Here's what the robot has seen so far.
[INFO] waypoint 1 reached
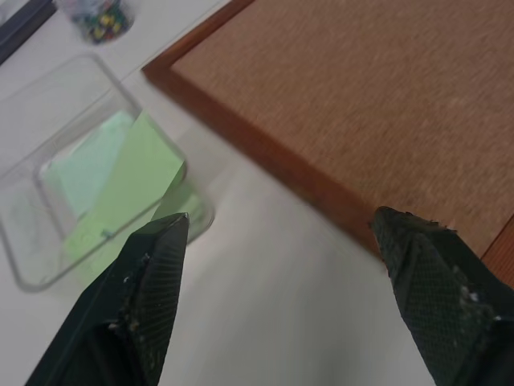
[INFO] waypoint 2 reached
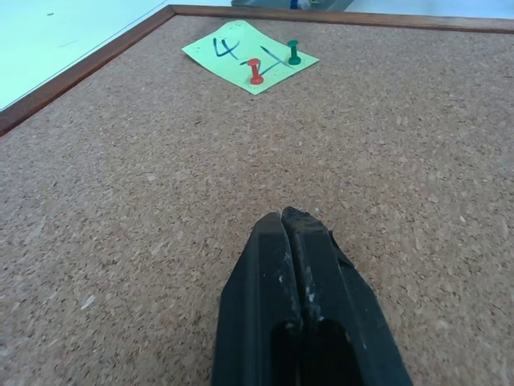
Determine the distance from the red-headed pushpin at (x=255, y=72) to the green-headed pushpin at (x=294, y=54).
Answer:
3cm
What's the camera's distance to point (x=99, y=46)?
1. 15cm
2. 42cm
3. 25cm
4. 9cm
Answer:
3.
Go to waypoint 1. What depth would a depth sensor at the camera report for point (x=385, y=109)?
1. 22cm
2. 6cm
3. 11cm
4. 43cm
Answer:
1.
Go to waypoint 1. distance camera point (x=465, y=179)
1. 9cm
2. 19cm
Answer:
2.
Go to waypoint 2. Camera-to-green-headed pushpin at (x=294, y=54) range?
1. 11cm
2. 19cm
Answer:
2.
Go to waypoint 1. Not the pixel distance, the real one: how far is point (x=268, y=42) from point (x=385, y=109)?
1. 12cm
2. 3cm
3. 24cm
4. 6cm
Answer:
1.
